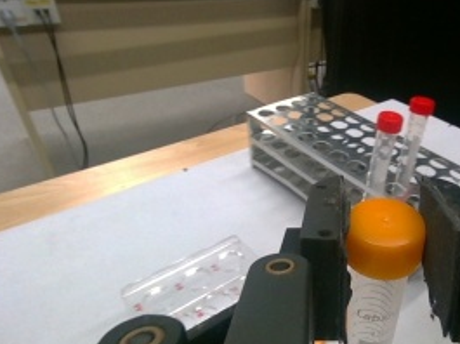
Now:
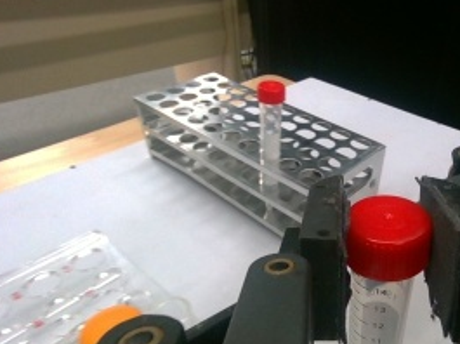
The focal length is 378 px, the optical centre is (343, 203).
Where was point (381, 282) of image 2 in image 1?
moved
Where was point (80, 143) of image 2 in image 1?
[186, 147]
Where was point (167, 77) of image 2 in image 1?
[237, 84]
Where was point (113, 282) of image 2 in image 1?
hidden
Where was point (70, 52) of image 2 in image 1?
[159, 58]
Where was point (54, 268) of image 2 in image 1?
[205, 265]
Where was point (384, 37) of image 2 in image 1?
[455, 59]
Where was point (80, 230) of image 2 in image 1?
[197, 228]
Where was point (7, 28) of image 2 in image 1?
[113, 35]
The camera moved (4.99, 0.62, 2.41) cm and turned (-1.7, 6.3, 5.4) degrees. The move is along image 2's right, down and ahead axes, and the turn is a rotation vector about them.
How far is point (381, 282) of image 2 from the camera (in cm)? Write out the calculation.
Same point in image 1: it moved, so can't triangulate
Estimated depth ≈ 9.1 cm
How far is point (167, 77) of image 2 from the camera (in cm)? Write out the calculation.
Same point in image 1: (237, 84)
Lens distortion: small
With the camera's turn undone = (237, 84) rotated by (1.7, -6.3, -5.4) degrees = (177, 80)
Shift in x = 177 - 167 = 10 px
Pixels from centre = 177 - 343 = -166 px
Depth = (focal length · move right - pixels from centre · move ahead) / shift = (378 · 4.99 - (-166) · 2.41) / 10 = (1886.22 - (-400.06)) / 10 = 2286.28 / 10 = 228.6 cm
